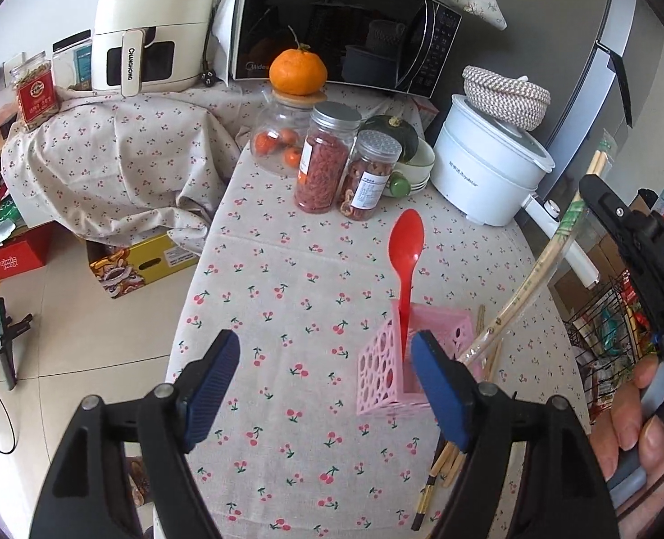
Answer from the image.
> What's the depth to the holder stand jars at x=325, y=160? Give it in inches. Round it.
12
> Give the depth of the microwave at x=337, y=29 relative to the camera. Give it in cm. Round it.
34
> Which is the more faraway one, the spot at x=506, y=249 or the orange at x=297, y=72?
spot at x=506, y=249
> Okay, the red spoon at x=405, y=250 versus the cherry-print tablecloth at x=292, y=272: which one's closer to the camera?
red spoon
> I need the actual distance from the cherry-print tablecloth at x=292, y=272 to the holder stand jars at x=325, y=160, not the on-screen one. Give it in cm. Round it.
14
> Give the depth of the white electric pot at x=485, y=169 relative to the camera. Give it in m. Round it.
0.38
